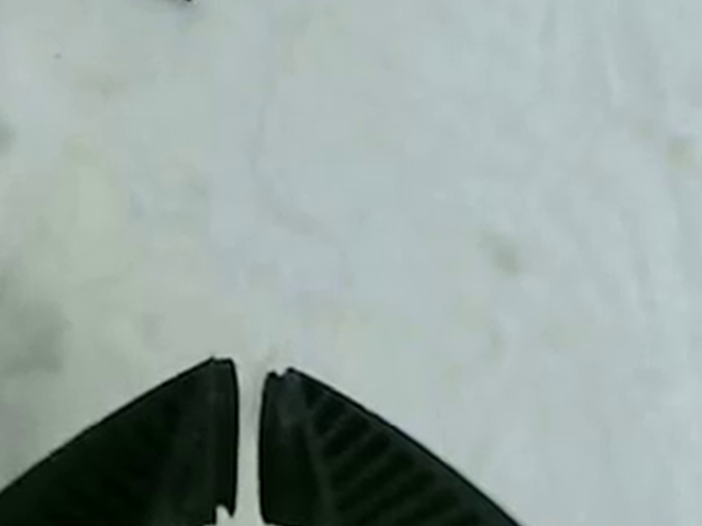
Is it more than 30 cm from the camera to the spot at <307, 476>?
Answer:
No
Distance of the table at <650, 37> from camera < 50 cm?
Answer:
Yes
What's the length of the vector from the table at <650, 37> to the spot at <307, 476>? Report lengths in centimeters. Use a full sentence.
Answer:
The table at <650, 37> and the spot at <307, 476> sit about 16.9 cm from each other.
